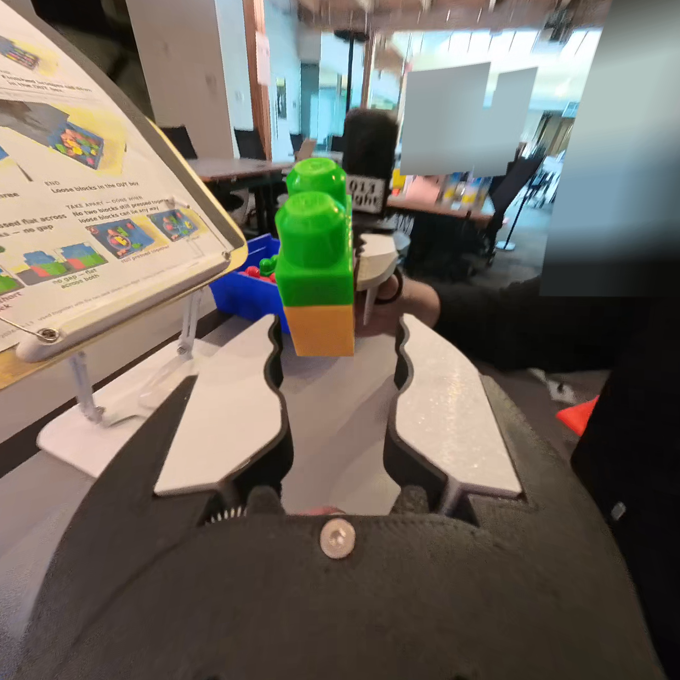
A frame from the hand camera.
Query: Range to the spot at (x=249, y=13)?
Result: About 3.260 metres.
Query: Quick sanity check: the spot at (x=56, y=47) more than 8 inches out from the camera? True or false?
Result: True.
